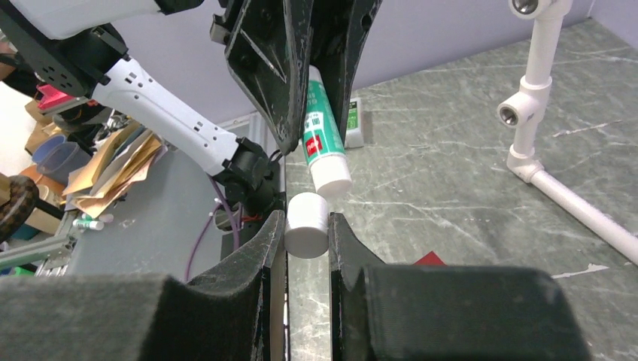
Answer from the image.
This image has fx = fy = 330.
Out of pixel (542, 226) and pixel (98, 77), closest to the camera is pixel (98, 77).
In camera coordinates, pixel (290, 36) has a depth of 159 millimeters.
Of pixel (405, 105) and pixel (590, 194), the camera is farther from pixel (405, 105).
The z-distance from the camera to pixel (256, 37) is 186 millimeters.
In this image, the depth of pixel (334, 37) is roughly 185 millimeters.
Between pixel (98, 77) and pixel (256, 37), the distance is 320 millimeters.
